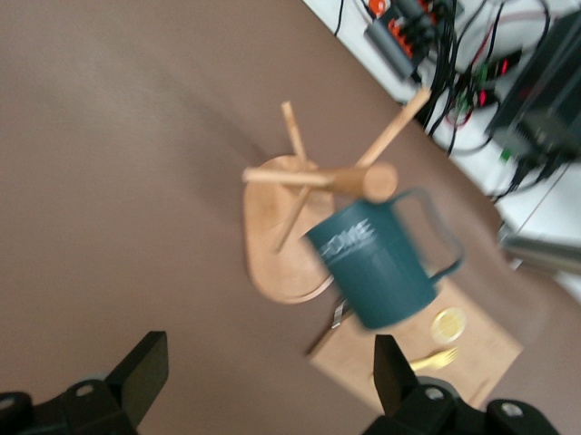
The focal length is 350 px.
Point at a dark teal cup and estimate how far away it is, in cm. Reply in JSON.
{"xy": [364, 245], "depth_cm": 24.9}
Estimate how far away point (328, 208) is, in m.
0.523
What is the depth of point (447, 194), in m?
0.575
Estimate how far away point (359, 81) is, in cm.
52.3
